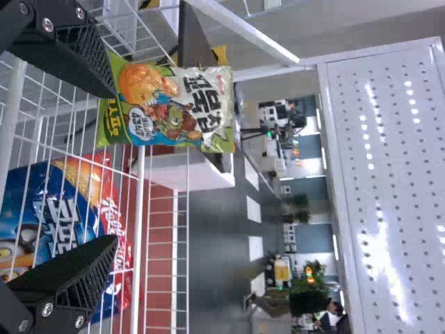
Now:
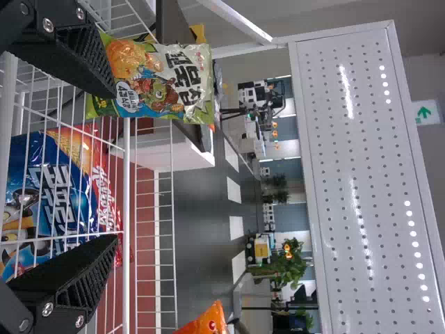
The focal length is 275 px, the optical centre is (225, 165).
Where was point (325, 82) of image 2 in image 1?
[360, 107]
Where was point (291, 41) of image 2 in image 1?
[320, 62]
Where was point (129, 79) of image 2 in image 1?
[144, 105]
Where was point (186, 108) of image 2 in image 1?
[204, 135]
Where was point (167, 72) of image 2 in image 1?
[184, 96]
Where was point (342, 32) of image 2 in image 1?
[378, 51]
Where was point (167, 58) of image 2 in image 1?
[185, 82]
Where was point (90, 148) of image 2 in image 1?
[100, 179]
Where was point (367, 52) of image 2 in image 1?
[409, 73]
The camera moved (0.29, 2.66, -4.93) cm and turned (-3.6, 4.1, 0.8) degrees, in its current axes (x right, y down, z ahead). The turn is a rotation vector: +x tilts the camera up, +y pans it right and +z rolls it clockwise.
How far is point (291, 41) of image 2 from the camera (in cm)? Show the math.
In image 1: (320, 62)
Lens distortion: small
Without the rotation = (320, 62) rotated by (3.6, -4.1, -0.8) degrees = (299, 43)
Parallax in x = 299 - 291 = 8 px, too small to triangulate
Depth by eye ≈ 53.0 cm
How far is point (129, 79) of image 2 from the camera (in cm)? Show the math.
In image 1: (144, 105)
Lens distortion: small
Without the rotation = (144, 105) rotated by (3.6, -4.1, -0.8) degrees = (120, 86)
Parallax in x = 120 - 129 = -9 px, too small to triangulate
Depth by eye ≈ 45.4 cm
